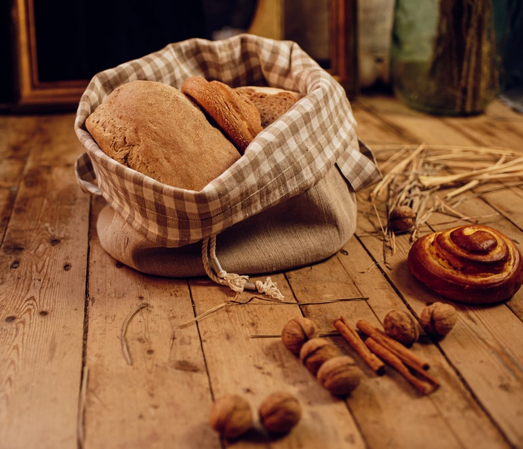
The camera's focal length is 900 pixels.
Q: How far apart are the cinnamon stick @ [399, 366] and the drawstring linen bag @ [253, 189] in real space, point to point?
A: 234 millimetres.
Q: With the gripper opened to 100 millimetres, will the drawstring linen bag fit between the fingers? Answer yes or no.
A: No.
Q: What is the longest measurement of the cinnamon stick @ [399, 366]?
A: 76 millimetres.
Q: Planning a pinch grasp on the cinnamon stick @ [399, 366]: how wide is it?
A: 9 millimetres.
